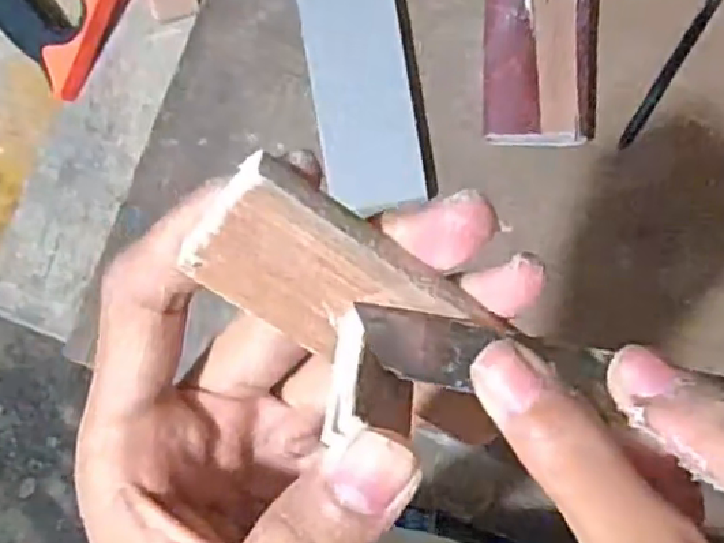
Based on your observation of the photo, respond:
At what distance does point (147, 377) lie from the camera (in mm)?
186

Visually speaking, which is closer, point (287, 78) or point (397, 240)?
point (397, 240)

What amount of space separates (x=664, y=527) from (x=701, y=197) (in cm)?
44.0

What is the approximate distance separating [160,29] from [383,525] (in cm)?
55.6

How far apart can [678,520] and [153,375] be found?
0.371 feet

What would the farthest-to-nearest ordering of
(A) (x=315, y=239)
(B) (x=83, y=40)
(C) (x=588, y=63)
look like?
1. (B) (x=83, y=40)
2. (C) (x=588, y=63)
3. (A) (x=315, y=239)

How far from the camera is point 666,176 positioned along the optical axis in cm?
54.3

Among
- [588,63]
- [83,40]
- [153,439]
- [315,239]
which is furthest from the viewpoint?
[83,40]

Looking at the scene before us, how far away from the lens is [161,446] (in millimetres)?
188

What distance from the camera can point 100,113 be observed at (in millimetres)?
639

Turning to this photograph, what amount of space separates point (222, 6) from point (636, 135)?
0.287m

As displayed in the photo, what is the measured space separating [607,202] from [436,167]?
11.4 centimetres

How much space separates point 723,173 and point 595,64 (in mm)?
108

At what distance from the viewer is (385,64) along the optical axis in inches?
21.69

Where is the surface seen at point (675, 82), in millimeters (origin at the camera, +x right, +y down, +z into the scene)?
(205, -123, 553)

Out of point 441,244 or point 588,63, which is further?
point 588,63

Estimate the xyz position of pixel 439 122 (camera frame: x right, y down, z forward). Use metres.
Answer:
(0.051, -0.098, 0.559)

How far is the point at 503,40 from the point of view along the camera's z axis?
54.3cm

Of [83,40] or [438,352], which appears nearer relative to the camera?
[438,352]

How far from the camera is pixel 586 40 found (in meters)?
0.534

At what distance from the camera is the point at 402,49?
0.551 meters

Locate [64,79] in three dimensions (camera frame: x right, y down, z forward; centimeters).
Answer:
(-21.6, -13.8, 62.5)

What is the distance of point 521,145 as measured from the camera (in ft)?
1.778
